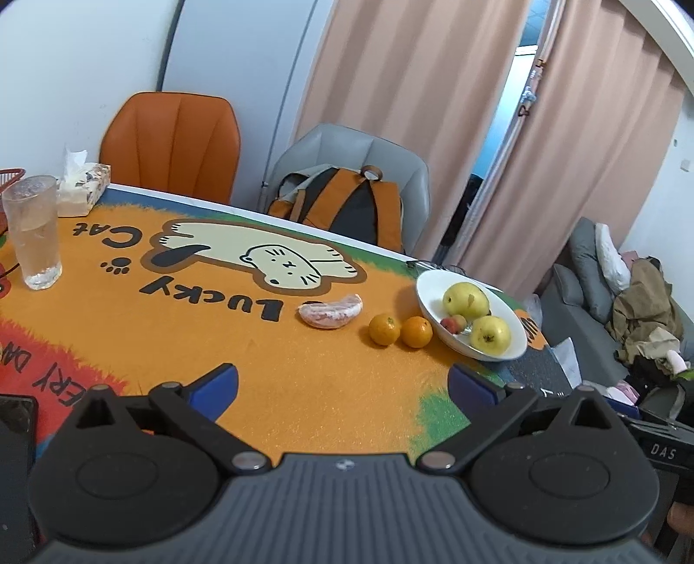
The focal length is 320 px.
depth from camera for the surface at (x=368, y=237)
In centimeters, please. Just the number. Answer: 80.6
Determine whether the surface at (x=264, y=266) is located at a distance greater than 20 cm from the camera. (yes/no) Answer: Yes
camera to the surface at (x=292, y=277) longer than camera to the surface at (x=264, y=163)? (yes/no) Answer: No
